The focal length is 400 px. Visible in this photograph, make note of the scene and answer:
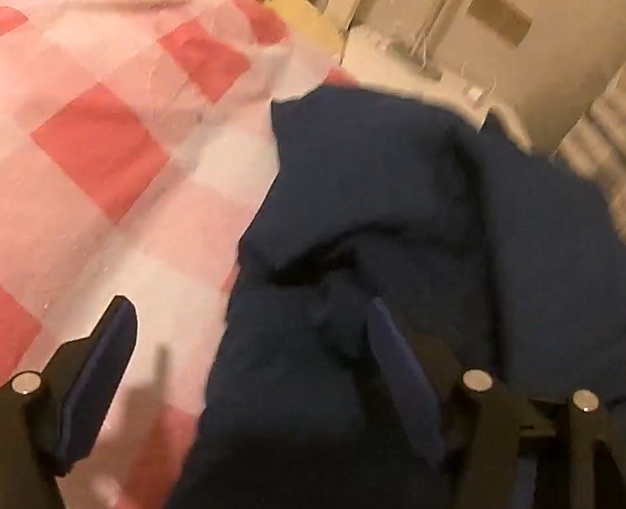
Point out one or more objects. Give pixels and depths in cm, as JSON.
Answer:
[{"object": "large navy padded jacket", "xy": [438, 265], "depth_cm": 14.6}, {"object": "white nightstand", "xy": [377, 61], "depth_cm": 78.6}]

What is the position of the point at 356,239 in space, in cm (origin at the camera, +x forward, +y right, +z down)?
(14.6, 1.6, -0.5)

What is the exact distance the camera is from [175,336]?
0.139 m

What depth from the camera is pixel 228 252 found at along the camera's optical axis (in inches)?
6.56

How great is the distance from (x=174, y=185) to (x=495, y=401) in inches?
6.03

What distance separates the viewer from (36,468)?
0.144 ft

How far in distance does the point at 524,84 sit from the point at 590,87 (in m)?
0.222

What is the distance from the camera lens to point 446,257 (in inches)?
5.79

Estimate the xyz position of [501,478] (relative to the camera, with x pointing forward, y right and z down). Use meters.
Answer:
(0.053, 0.032, 0.037)

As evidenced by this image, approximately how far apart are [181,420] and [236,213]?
0.094 metres

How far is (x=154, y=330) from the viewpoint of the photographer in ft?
0.448

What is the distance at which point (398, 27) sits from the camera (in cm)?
89.6

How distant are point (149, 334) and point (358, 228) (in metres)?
0.084

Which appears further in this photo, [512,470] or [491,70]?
[491,70]

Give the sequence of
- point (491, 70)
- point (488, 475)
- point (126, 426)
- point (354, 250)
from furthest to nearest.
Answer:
point (491, 70) → point (354, 250) → point (126, 426) → point (488, 475)

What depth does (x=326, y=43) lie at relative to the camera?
29.63 inches

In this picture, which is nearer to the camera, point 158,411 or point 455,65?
point 158,411

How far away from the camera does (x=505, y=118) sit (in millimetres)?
902
